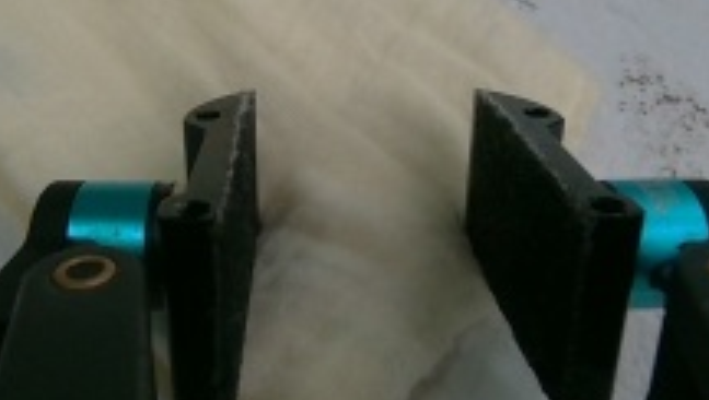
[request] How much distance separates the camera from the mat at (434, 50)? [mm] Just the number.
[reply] 116
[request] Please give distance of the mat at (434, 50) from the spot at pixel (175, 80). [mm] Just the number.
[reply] 42
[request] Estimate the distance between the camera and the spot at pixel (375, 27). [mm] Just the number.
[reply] 116
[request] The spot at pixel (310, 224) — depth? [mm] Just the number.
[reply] 98
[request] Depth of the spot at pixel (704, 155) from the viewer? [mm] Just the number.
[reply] 131
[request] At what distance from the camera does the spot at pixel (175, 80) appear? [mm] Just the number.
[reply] 104
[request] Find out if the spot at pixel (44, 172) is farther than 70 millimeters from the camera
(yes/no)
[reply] yes
